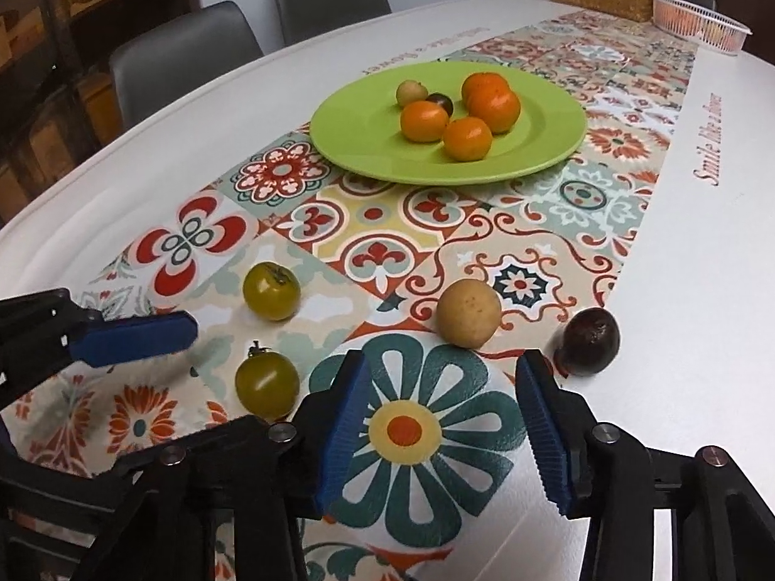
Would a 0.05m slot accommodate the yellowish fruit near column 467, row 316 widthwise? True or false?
true
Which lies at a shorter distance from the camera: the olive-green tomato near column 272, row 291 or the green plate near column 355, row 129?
olive-green tomato
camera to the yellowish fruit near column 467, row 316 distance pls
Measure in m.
0.157
